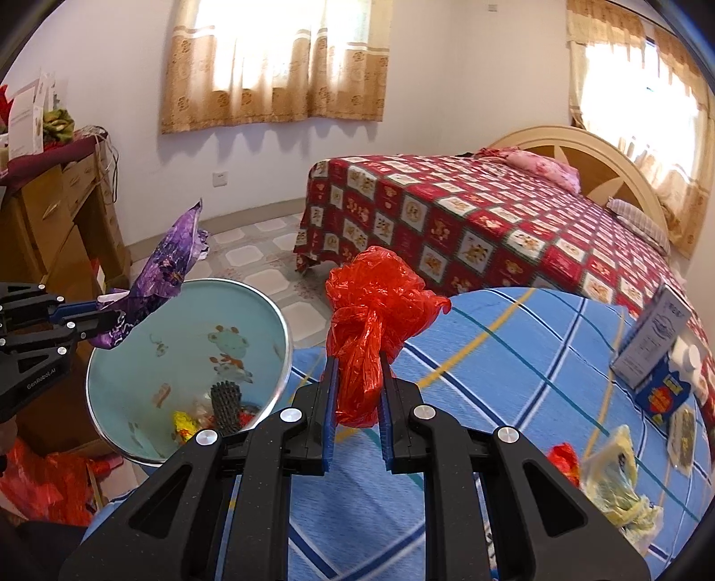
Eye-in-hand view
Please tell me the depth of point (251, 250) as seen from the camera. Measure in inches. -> ~57.5 inches
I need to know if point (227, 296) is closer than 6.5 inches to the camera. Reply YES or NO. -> NO
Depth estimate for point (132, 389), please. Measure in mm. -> ~230 millimetres
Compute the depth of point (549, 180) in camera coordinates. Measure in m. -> ~1.413 metres
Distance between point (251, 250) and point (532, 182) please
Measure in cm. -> ~172.3 centimetres
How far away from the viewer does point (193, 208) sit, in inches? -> ~8.1 inches
